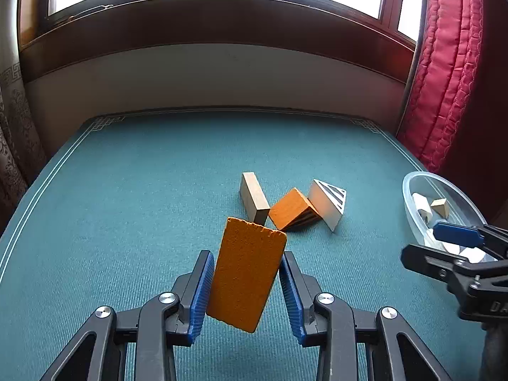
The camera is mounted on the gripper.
[request] With the plain wooden block located at 255,203 as reference, answer right or left: where is the green cloth located at 119,216 in the image?
[reply] left
[request] left or right: which way does the orange wooden block located at 251,251 go to reach the green cloth located at 119,216?
[reply] left
[request] Quick one: is the orange wooden block located at 251,251 farther from the lens than the plain wooden block located at 255,203, or closer?
[reply] closer
[request] Toward the green cloth located at 119,216: does the orange wooden block located at 251,251 go closer to the camera or farther from the camera?
[reply] farther
[request] In this gripper camera view, is the orange wooden block located at 251,251 narrow enough to fit between fingers that open to 1 centimetre? Reply YES or NO.
[reply] NO
